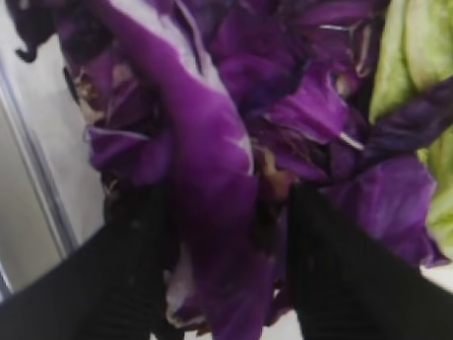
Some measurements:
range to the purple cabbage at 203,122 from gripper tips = 3 cm.
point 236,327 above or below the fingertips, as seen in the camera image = Below.
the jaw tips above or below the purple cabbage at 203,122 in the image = Below.
